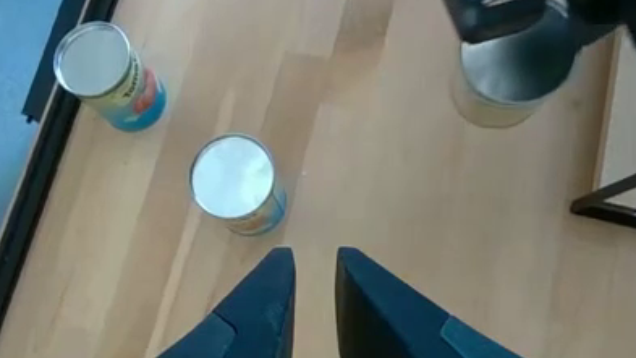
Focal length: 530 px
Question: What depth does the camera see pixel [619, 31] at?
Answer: I'd say 48 centimeters.

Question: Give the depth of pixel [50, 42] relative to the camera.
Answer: It's roughly 96 centimeters from the lens.

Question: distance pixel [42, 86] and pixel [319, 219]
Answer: roughly 70 centimeters

